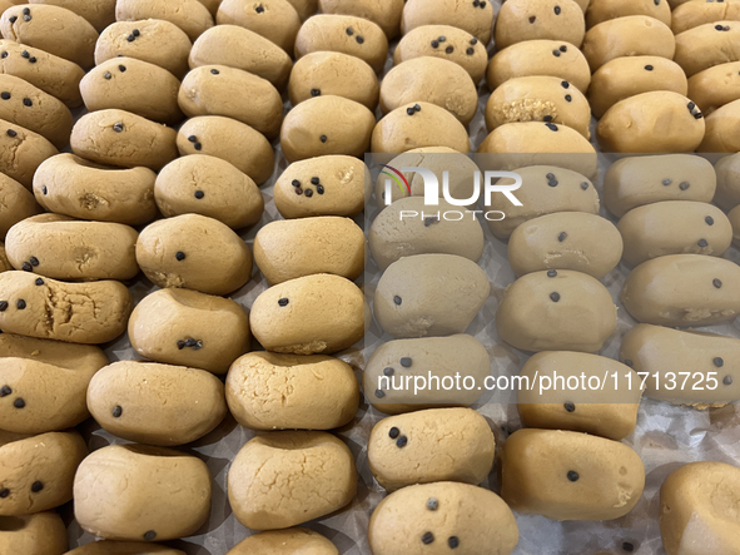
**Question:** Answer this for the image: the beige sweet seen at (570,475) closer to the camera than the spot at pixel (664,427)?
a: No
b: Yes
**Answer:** b

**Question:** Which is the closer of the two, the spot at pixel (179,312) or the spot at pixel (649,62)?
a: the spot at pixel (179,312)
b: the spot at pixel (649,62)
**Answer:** a

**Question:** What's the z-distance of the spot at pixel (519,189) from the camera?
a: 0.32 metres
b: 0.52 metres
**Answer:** a

